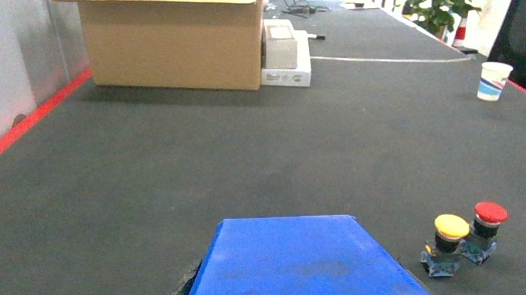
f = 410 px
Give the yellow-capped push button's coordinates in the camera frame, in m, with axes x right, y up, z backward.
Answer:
(0.231, -0.043, -0.491)
